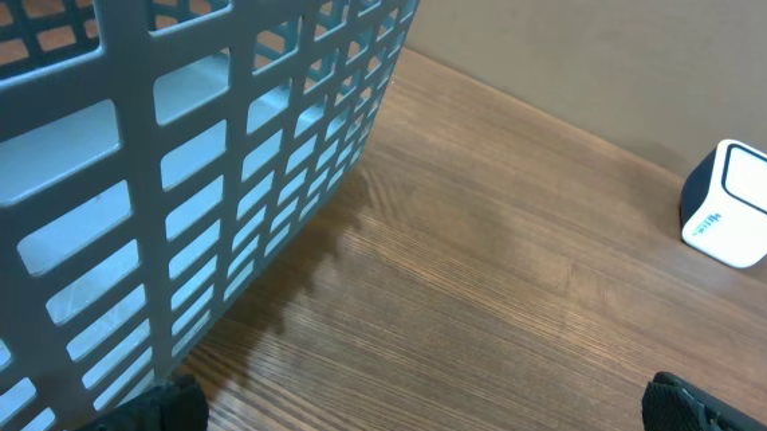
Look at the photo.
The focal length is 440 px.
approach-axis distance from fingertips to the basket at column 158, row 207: 4.3 centimetres
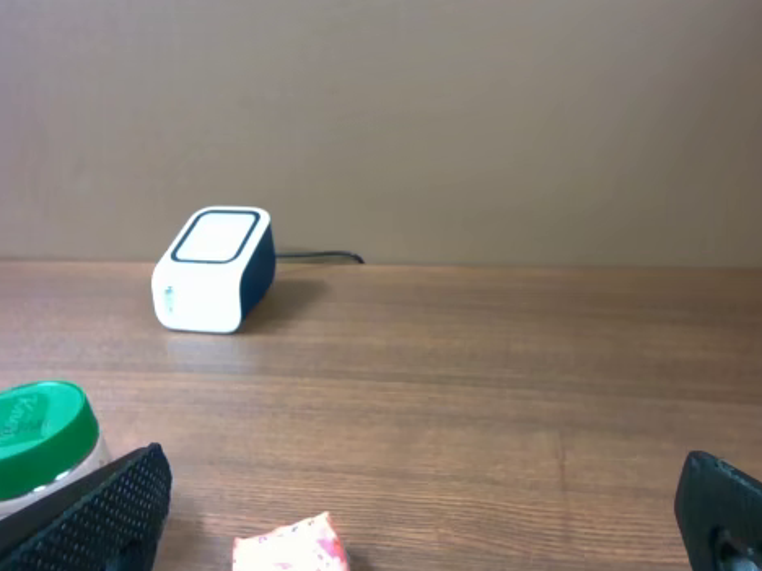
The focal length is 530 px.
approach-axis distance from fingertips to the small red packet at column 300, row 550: 10.5 centimetres
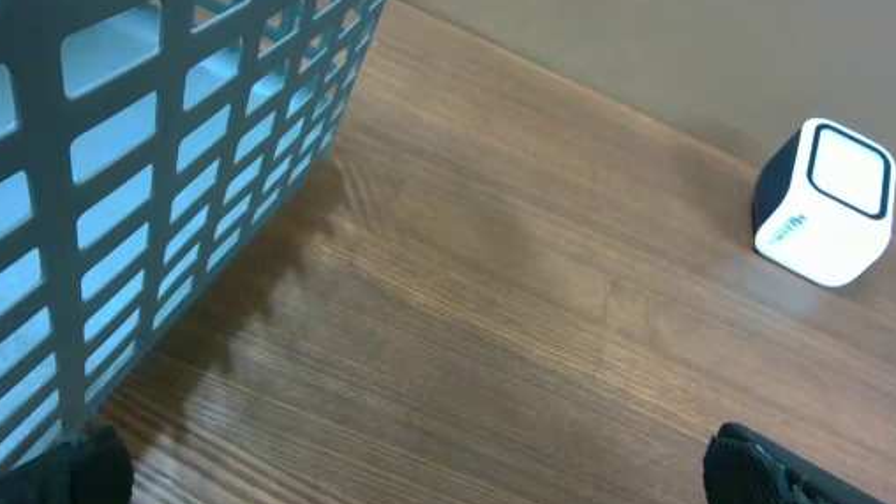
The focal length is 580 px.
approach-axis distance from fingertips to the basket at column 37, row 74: 2.6 centimetres
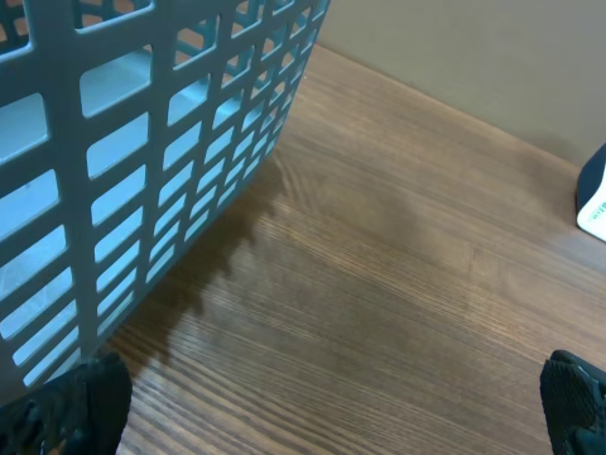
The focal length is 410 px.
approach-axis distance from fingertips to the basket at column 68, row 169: 3.3 centimetres
